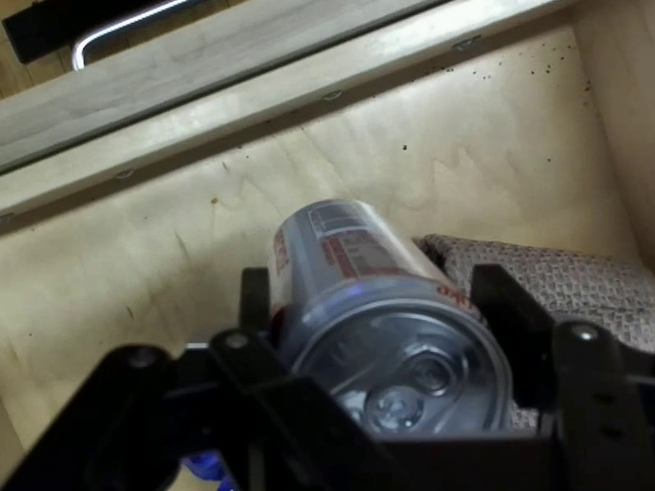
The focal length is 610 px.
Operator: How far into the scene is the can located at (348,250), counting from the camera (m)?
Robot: Approximately 0.166 meters
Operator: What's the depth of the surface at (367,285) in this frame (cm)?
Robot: Approximately 14.1 centimeters
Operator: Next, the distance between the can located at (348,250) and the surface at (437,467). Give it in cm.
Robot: Approximately 8.0 centimeters
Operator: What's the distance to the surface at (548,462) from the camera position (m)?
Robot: Approximately 0.096 meters
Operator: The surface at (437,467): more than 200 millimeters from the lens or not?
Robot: Nope
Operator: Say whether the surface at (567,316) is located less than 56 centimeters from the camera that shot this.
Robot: Yep
